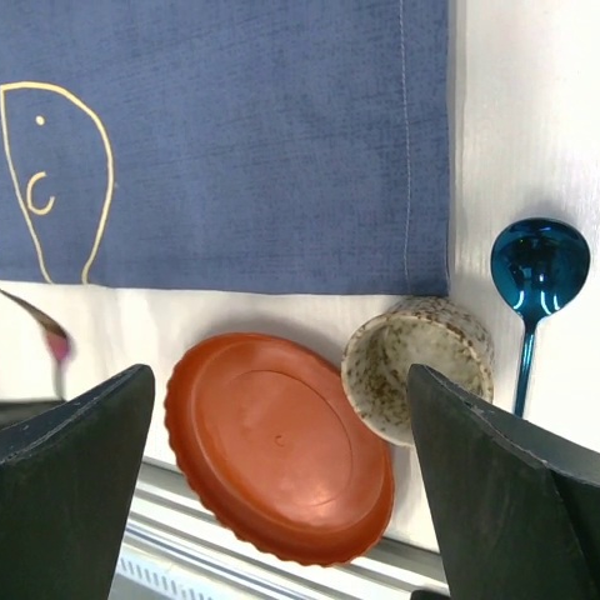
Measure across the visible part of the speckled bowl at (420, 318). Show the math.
Real span ~ 7.5 cm
Opposite edges: (351, 404), (484, 329)
Span in pixels = sqrt((484 - 351)**2 + (404 - 329)**2) = 153 px
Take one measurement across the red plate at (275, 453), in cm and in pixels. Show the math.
Real span ~ 17.2 cm
Opposite edges: (206, 340), (349, 559)
Span in pixels = sqrt((349 - 206)**2 + (559 - 340)**2) = 262 px
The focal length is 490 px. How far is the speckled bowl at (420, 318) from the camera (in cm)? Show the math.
Distance from the camera = focal length * real span / span in pixels = 490 * 7.5 / 153 = 24.0 cm
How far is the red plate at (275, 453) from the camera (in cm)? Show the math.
Distance from the camera = focal length * real span / span in pixels = 490 * 17.2 / 262 = 32.2 cm
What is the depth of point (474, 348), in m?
0.21
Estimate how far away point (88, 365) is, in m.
0.42
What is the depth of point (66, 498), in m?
0.09
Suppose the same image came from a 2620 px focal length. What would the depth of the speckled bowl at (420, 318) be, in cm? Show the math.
Distance from the camera = focal length * real span / span in pixels = 2620 * 7.5 / 153 = 128.4 cm
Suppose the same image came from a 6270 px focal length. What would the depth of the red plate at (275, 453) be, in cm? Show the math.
Distance from the camera = focal length * real span / span in pixels = 6270 * 17.2 / 262 = 411.6 cm
